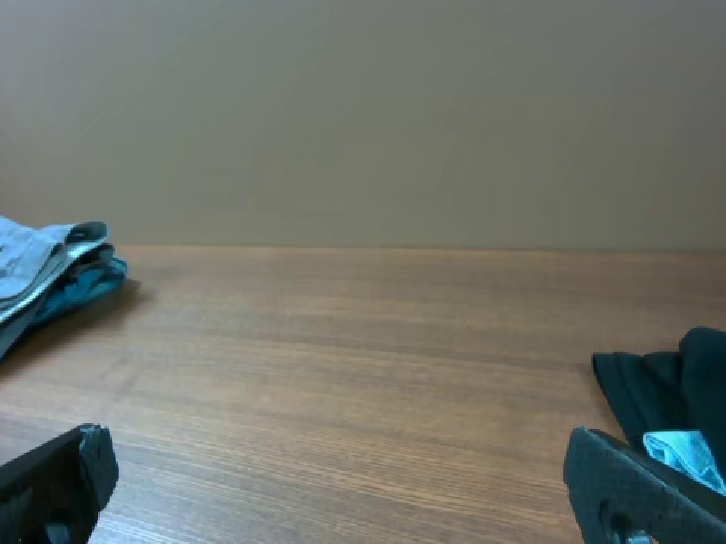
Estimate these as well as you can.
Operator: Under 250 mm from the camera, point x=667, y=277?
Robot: no
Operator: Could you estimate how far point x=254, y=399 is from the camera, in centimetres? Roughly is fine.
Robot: 40 cm
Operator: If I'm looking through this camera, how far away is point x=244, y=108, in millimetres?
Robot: 625 mm
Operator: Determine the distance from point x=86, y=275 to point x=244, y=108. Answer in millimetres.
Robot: 286 mm
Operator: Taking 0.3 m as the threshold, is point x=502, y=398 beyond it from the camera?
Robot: yes
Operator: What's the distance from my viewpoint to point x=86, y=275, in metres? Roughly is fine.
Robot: 0.57 m
